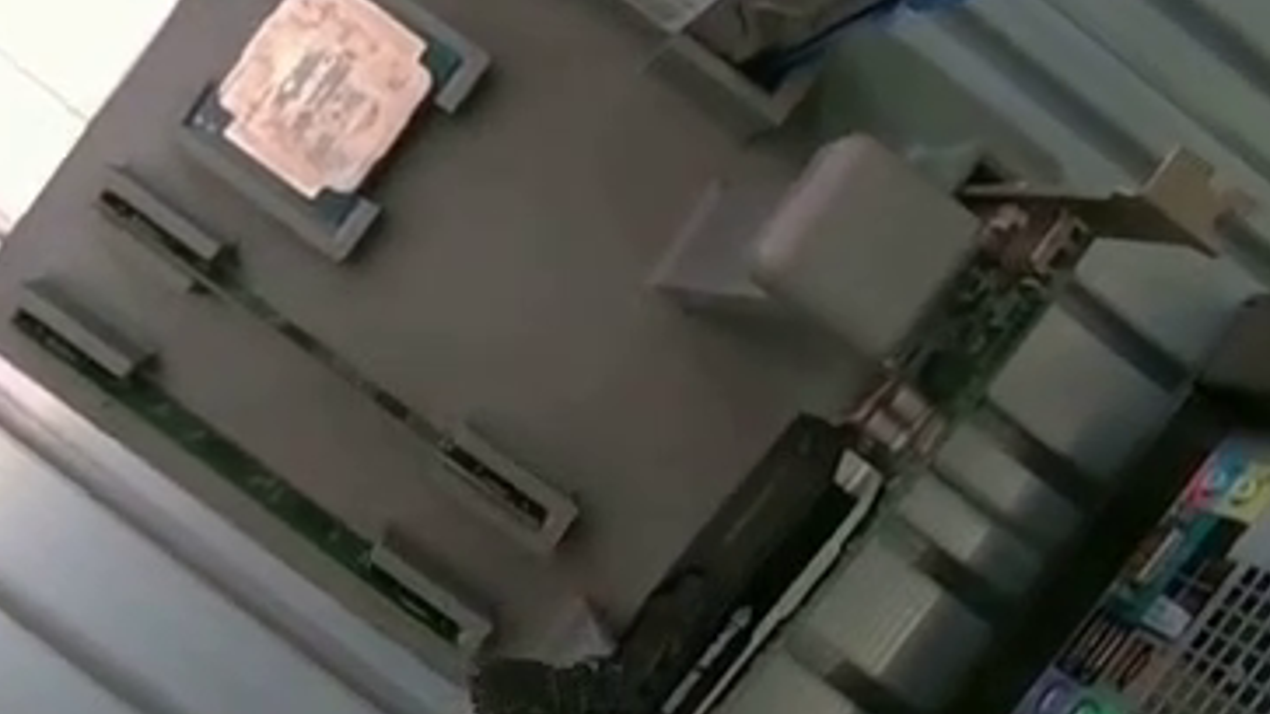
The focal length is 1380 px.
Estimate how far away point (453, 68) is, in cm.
35.0
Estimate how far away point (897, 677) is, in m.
0.374
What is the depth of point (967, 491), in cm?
37.4
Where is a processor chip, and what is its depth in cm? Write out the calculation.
Position in the image: (323, 92)
Edges: (264, 170), (384, 7)
Size in pixels = √((384 − 264)² + (170 − 7)²) = 202 px
True size ≈ 5.1 cm
Distance from the camera = focal length × true size / size in pixels = 1380 × 5.1 / 202 = 34.8 cm
